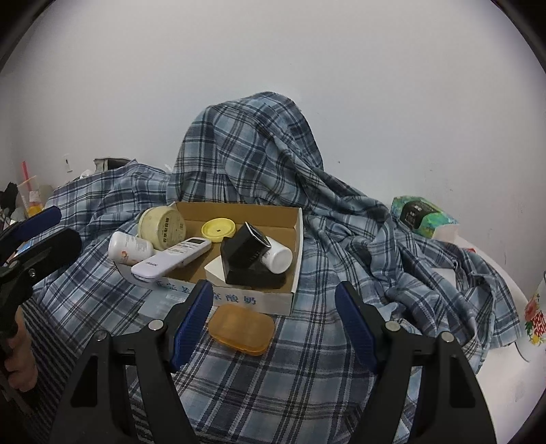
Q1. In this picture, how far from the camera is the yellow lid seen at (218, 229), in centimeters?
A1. approximately 35.2 centimeters

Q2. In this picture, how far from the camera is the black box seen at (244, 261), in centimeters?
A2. approximately 22.3 centimeters

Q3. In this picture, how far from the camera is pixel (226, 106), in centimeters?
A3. approximately 30.4 centimeters

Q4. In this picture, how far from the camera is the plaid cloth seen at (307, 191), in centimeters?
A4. approximately 34.7 centimeters

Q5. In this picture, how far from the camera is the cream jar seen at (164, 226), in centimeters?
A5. approximately 26.9 centimeters

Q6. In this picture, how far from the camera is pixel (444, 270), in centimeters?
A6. approximately 25.5 centimeters

